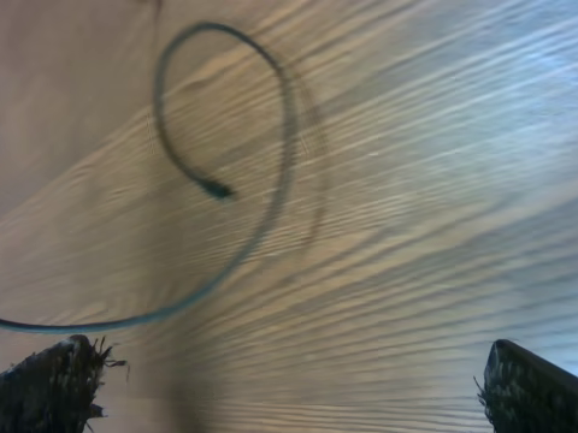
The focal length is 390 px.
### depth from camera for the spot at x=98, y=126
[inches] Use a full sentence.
From where the picture was taken, the spot at x=98, y=126 is about 16.4 in away.

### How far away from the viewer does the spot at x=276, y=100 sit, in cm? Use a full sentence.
The spot at x=276, y=100 appears at a camera distance of 27.9 cm.

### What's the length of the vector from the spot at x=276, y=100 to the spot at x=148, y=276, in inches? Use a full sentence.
A straight line from the spot at x=276, y=100 to the spot at x=148, y=276 would be 9.3 in long.

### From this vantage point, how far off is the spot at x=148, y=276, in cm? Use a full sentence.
The camera sees the spot at x=148, y=276 at a depth of 40.7 cm.

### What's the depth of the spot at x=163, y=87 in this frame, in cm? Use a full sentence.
From where the picture was taken, the spot at x=163, y=87 is about 34.6 cm away.

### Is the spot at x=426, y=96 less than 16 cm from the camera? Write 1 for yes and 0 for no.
0

